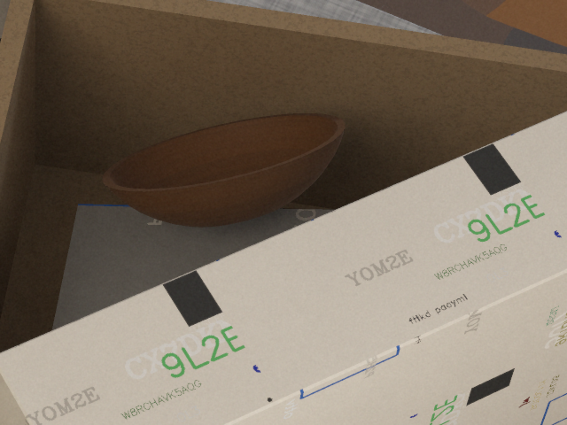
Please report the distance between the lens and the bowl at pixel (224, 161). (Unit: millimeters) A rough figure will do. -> It's about 968 mm away.
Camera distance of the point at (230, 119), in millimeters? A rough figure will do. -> Its depth is about 997 mm.
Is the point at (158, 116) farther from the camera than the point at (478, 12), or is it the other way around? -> Farther: the point at (478, 12)
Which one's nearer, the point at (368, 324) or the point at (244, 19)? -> That would be the point at (368, 324).
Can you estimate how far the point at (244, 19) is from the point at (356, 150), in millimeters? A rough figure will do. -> 90 mm
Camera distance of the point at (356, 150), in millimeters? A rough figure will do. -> The depth is 1004 mm.
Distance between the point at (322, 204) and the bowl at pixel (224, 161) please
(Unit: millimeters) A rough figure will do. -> 83 mm or so.
